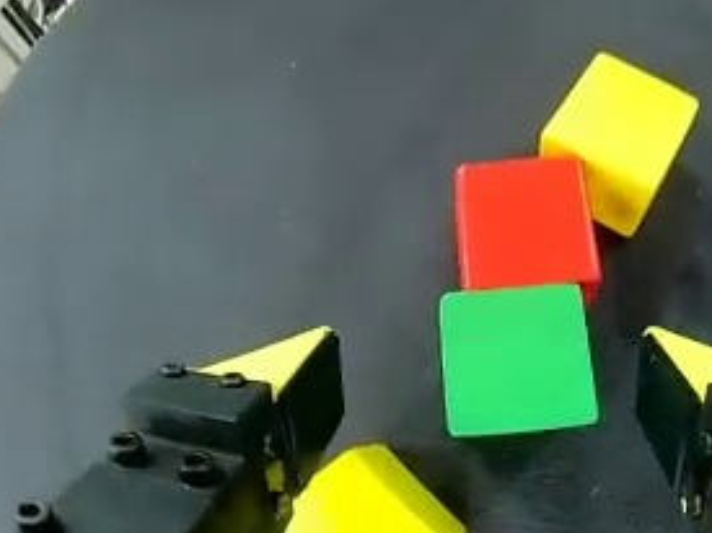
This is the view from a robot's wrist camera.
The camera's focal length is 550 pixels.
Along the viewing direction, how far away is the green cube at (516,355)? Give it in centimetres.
Roughly 10.6 centimetres.

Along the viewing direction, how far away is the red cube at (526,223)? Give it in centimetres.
Roughly 11.5 centimetres.

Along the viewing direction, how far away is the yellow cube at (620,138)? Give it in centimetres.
Roughly 11.4 centimetres.

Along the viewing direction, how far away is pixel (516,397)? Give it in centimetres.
Roughly 10.4 centimetres.

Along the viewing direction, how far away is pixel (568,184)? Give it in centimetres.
Roughly 11.4 centimetres.

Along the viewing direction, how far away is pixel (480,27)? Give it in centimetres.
Roughly 17.0 centimetres.

